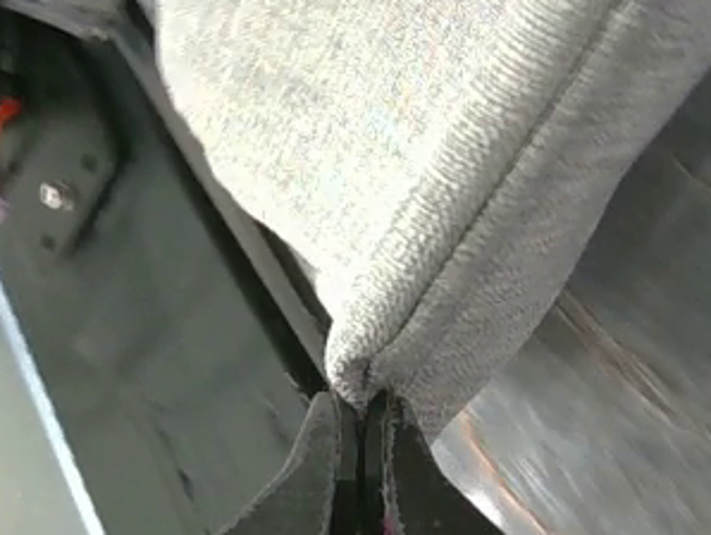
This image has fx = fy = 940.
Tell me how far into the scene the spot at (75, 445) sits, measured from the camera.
348 mm.
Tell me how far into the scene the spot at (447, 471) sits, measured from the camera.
230 mm.
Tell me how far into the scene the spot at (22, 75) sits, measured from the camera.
361 mm.
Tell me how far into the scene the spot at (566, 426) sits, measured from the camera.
206 mm.
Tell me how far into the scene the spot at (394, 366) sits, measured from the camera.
135 mm.
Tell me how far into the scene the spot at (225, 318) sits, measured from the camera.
290 mm.
